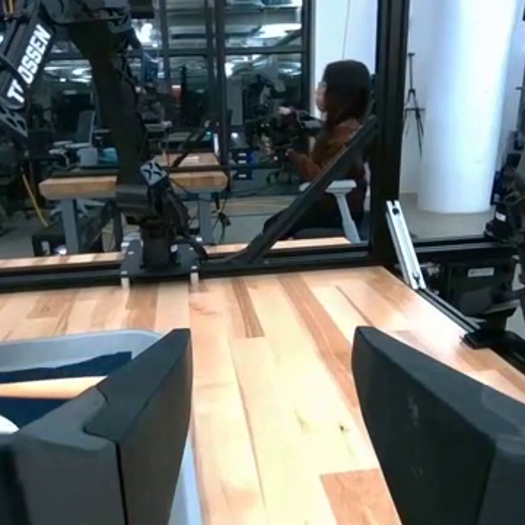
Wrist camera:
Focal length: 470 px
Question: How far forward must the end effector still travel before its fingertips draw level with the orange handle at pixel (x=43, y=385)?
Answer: In the pointing direction, the distance still to close between the jaws and the orange handle at pixel (x=43, y=385) is 28.4 centimeters.

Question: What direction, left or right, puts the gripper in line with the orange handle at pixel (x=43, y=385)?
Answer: From the hand's current position, the orange handle at pixel (x=43, y=385) is to the left.

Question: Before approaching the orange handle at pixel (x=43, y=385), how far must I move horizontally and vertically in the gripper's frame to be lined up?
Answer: Aligning the claw with the orange handle at pixel (x=43, y=385) in the end effector's frame takes 19.2 centimeters to the left and 20.2 centimeters down.

